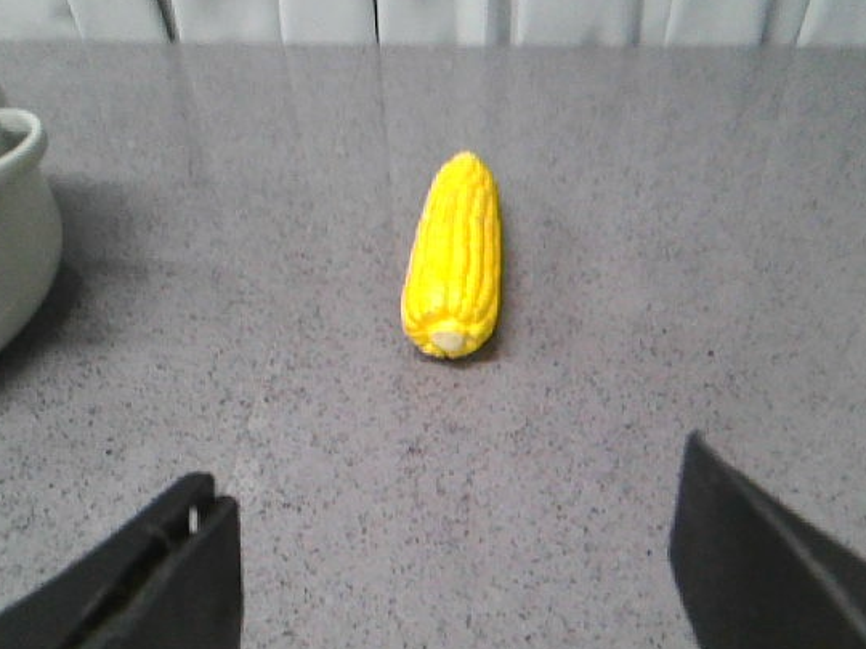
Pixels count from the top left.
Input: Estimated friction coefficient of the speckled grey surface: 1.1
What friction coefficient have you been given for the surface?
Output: 1.1
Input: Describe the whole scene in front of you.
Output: You are looking at a speckled grey surface with a yellow ear of corn lying on it. Part of a rounded, pale grey-green container is visible at the left edge, and a whitish panelled backdrop runs along the top. Your two dark, blurry gripper fingers reach in from the bottom corners.
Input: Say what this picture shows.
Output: A yellow ear of corn lies on a speckled grey surface, with part of a pale grey-green container at the left edge and your dark gripper fingers at the bottom.
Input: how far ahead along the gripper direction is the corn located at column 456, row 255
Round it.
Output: About 30 centimeters, forward only.
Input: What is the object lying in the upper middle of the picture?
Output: A yellow ear of corn
